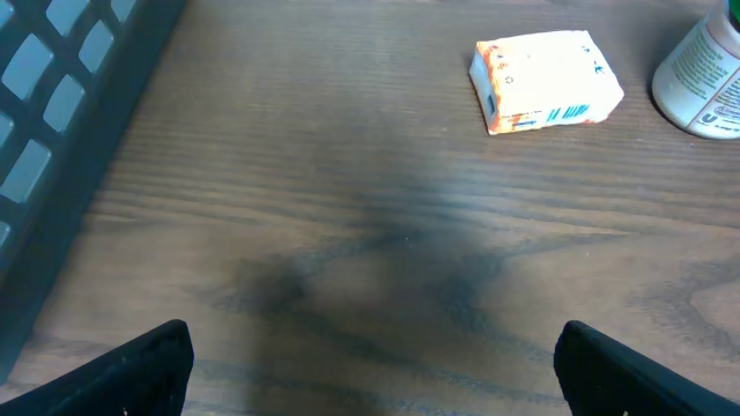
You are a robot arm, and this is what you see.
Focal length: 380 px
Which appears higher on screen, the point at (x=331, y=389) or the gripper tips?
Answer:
In the picture, the gripper tips appear higher than the point at (x=331, y=389).
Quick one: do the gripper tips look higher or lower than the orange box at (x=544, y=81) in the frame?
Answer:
The gripper tips are lower in the frame.
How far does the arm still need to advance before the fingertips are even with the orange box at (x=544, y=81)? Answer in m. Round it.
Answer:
Roughly 0.15 meters ahead of the tips.
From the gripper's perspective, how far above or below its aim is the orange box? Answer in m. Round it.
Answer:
A correction of 0.04 meters up.
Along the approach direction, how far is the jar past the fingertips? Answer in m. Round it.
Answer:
Around 0.13 meters forward.
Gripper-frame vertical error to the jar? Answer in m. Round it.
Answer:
0.05 meters up in the wrist view.
